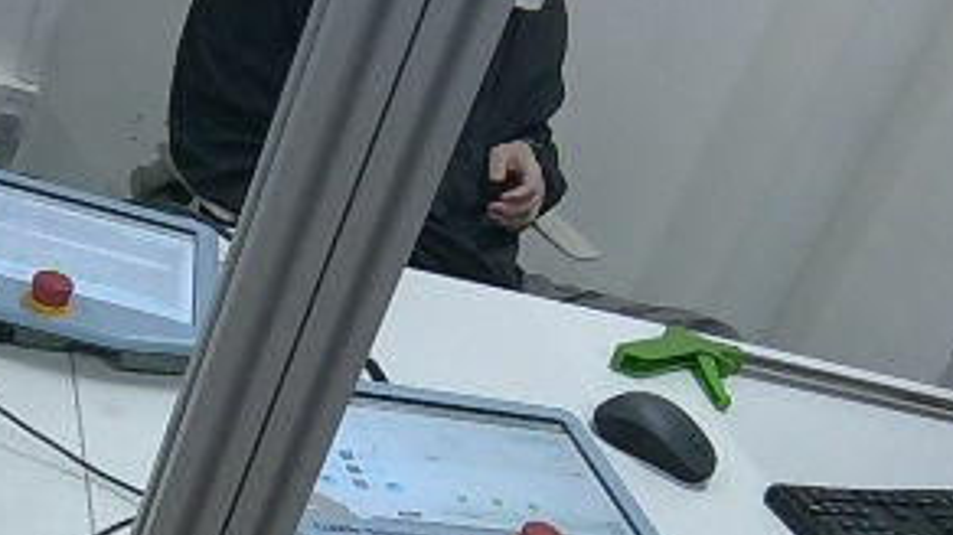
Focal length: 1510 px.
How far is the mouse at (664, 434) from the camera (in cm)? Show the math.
Actual size ≈ 10.5 cm
Opposite edges: (602, 403), (715, 460)
Apparent size = √((715 - 602)² + (460 - 403)²) = 127 px
Depth = focal length · actual size / apparent size = 1510 · 10.5 / 127 = 124.8 cm
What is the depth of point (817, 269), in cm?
264.8
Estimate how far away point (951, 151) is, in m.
2.38
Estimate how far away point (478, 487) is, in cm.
105.5
